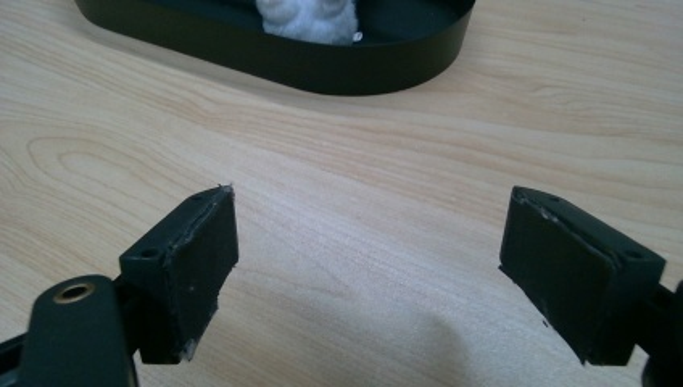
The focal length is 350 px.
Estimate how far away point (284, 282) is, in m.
0.127
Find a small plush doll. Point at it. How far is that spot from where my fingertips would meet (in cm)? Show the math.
Where the fingertips would meet: at (368, 213), depth ~ 11.2 cm
Small plush doll: at (310, 20), depth ~ 19.5 cm
Forward = object depth - fingertip depth = 19.5 - 11.2 = 8.3 cm
Right of the fingertips ~ -2.6 cm
Down from the fingertips ~ -10.3 cm
Straight-line distance = sqrt(forward**2 + right**2 + down**2) = sqrt(8.3**2 + (-2.6)**2 + (-10.3)**2) = 13.5 cm
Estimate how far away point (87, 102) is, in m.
0.189
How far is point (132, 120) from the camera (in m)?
0.181
